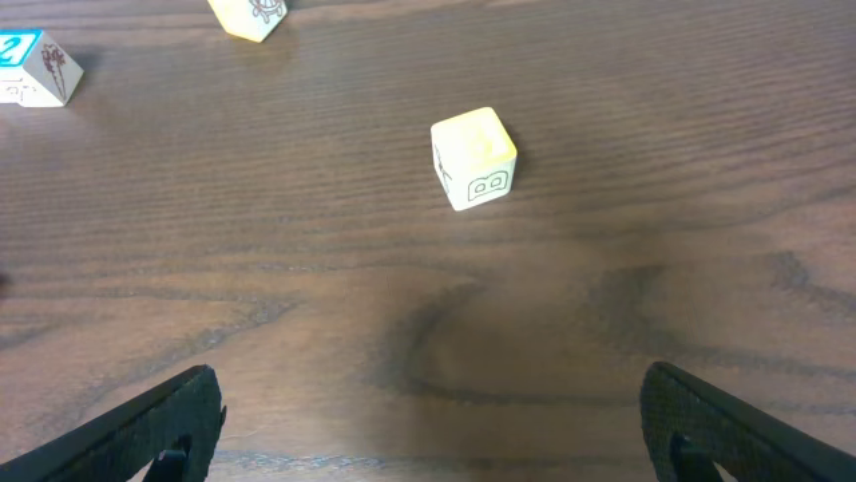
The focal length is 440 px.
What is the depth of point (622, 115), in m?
0.225
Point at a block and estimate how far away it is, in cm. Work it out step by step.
Location: (471, 141)
Edge pixels: (460, 116), (489, 199)
Apparent size = √((489 − 460)² + (199 − 116)²) = 88 px
Actual size ≈ 4.0 cm
Depth = focal length × actual size / apparent size = 440 × 4.0 / 88 = 20.0 cm
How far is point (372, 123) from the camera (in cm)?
23.5
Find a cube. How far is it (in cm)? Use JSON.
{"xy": [248, 19], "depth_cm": 25.8}
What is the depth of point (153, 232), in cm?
21.5
